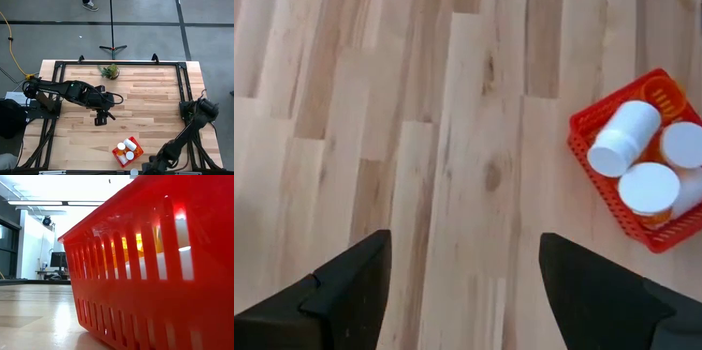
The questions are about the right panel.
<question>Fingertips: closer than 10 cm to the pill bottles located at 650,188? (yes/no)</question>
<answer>no</answer>
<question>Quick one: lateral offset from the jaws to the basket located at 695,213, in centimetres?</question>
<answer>Something like 24.0 cm to the right.</answer>
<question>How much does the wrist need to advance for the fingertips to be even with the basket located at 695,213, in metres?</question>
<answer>About 0.214 m.</answer>
